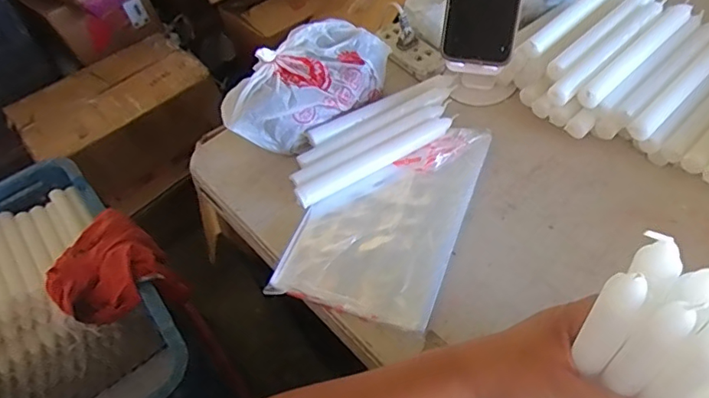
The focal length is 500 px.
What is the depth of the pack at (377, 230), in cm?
52.2
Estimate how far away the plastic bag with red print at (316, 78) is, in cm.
58.0
